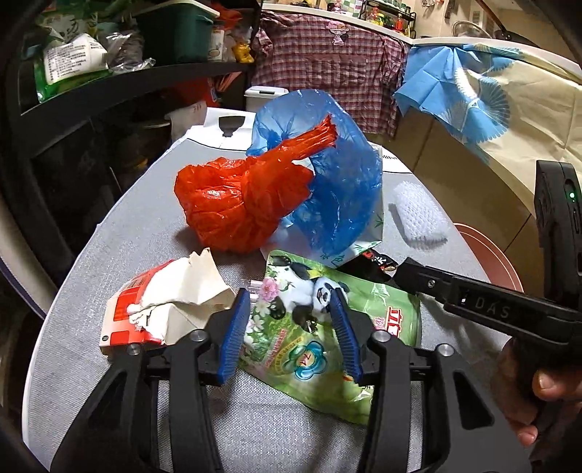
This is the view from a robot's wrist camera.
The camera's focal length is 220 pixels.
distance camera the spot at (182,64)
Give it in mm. 293 millimetres
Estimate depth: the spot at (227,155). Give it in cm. 32.6 centimetres
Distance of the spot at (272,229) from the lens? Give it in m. 0.175 metres
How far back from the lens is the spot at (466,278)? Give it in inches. 4.9 inches
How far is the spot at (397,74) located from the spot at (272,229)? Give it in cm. 119.8 centimetres
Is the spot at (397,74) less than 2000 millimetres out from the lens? yes
